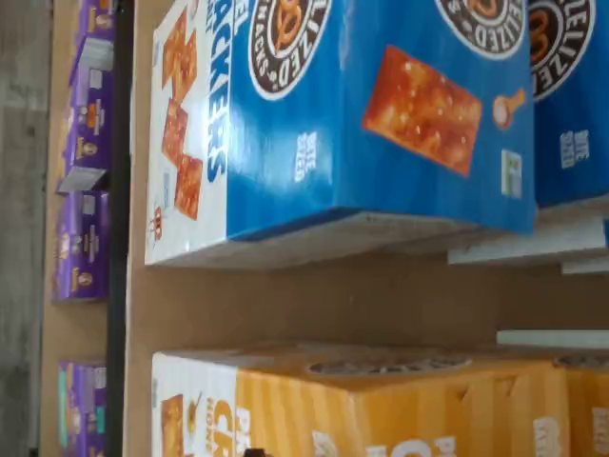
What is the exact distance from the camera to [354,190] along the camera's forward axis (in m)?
0.14

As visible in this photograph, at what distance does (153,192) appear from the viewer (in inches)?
12.47

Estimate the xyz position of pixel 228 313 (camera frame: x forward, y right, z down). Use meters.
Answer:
(0.348, -0.051, 0.045)

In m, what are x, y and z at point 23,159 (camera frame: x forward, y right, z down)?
(0.979, -0.490, -0.134)

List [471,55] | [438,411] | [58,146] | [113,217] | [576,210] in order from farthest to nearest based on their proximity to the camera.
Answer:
[58,146] > [113,217] > [576,210] > [471,55] > [438,411]

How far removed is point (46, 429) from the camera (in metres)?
0.89

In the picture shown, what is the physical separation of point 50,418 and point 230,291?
2.254 feet

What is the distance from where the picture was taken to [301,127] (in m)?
0.17

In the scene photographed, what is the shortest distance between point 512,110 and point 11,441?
99.3 cm

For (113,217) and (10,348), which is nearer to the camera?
(113,217)

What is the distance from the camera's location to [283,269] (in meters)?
0.37

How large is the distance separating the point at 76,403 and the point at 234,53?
0.66 metres

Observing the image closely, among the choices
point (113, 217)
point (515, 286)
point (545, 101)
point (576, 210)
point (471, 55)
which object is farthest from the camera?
point (515, 286)

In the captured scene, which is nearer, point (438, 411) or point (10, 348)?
point (438, 411)

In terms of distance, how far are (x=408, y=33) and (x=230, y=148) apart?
0.08m

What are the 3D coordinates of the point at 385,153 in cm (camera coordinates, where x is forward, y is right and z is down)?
(14.9, 1.9, -2.2)

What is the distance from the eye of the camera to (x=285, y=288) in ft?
1.21

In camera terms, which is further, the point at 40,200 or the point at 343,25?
the point at 40,200

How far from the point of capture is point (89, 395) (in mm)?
728

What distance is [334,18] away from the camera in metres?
0.16

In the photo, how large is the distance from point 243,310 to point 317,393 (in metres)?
0.20

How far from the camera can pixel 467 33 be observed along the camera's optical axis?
0.17 metres

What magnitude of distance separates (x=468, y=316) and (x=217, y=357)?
23.9 cm
